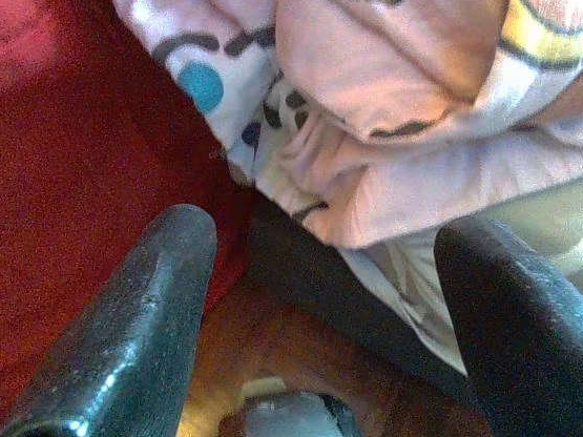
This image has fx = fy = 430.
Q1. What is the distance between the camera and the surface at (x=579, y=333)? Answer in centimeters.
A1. Its depth is about 6.1 centimeters.

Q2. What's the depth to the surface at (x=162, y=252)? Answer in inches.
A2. Roughly 3.0 inches from the viewpoint.

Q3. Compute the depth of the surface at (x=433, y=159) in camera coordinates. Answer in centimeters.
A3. The surface at (x=433, y=159) sits about 21.7 centimeters away.

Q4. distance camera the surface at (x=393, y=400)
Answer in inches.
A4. It's 22.0 inches away.

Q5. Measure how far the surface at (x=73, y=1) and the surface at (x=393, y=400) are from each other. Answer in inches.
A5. approx 21.7 inches

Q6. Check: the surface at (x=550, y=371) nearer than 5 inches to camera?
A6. Yes

